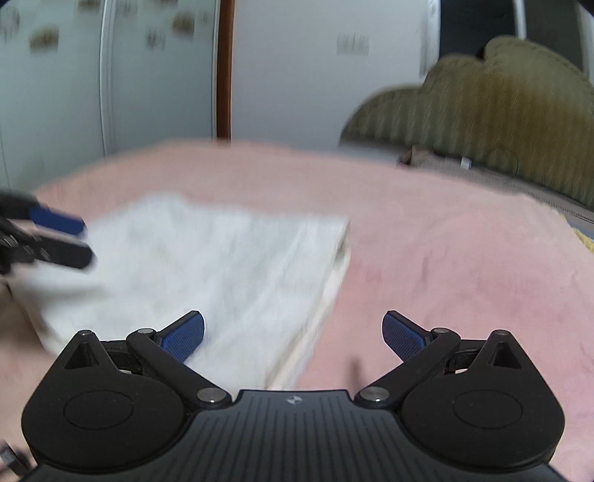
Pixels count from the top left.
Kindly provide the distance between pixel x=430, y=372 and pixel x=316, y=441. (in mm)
39 mm
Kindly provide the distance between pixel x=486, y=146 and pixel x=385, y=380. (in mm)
1500 mm
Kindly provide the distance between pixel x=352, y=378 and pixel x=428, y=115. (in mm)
1385 mm
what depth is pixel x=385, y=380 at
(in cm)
6.3 cm
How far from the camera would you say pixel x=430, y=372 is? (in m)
0.065 m
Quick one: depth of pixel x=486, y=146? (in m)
1.084 m
